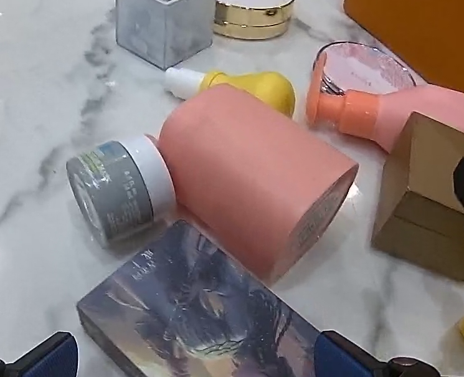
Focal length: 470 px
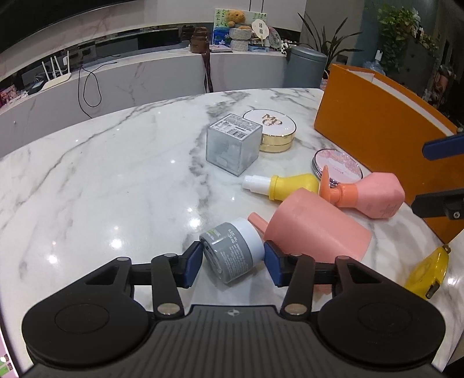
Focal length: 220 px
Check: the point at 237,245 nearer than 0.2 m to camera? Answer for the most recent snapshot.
Yes.
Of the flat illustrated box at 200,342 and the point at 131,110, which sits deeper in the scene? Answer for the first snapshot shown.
The point at 131,110.
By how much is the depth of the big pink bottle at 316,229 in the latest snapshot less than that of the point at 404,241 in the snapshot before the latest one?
0.069 m.
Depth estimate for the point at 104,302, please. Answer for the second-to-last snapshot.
About 0.159 m.
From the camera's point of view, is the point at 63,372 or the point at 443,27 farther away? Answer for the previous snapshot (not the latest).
The point at 443,27.
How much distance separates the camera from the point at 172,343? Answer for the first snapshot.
About 0.154 m.
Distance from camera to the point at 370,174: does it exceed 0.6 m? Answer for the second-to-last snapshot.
No.
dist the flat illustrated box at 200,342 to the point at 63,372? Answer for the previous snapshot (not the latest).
About 0.051 m.
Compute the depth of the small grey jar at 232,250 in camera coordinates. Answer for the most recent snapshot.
About 0.134 m.
